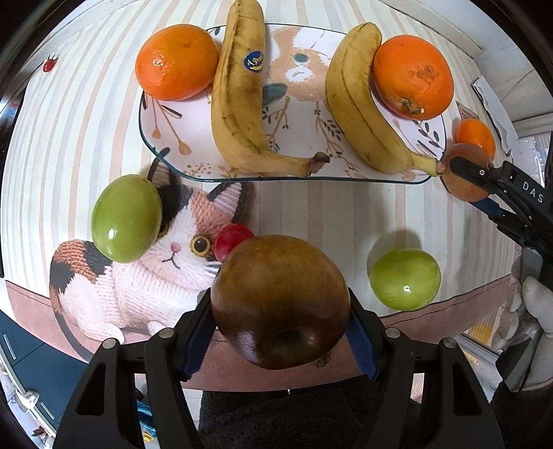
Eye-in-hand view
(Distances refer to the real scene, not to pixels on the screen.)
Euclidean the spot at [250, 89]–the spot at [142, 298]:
0.187 meters
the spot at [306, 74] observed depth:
0.150 meters
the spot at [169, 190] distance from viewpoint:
0.152 meters
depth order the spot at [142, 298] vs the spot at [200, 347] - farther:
the spot at [142, 298]
